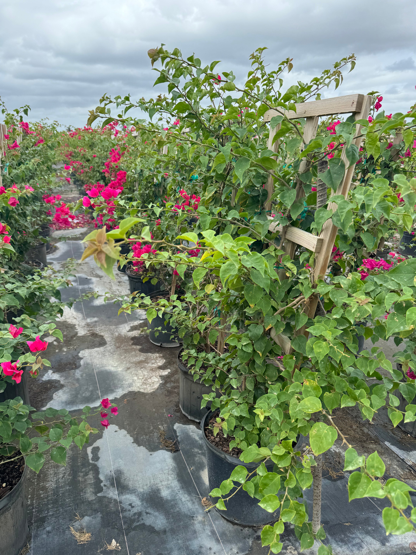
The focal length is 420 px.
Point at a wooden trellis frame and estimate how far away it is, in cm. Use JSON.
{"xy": [328, 227], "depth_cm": 159.1}
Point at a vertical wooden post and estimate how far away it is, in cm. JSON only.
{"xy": [328, 224], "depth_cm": 158.9}
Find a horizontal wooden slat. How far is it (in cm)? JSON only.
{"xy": [322, 107], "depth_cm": 155.6}
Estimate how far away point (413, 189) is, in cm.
115.1
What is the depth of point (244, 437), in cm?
197.8
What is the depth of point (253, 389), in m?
2.075
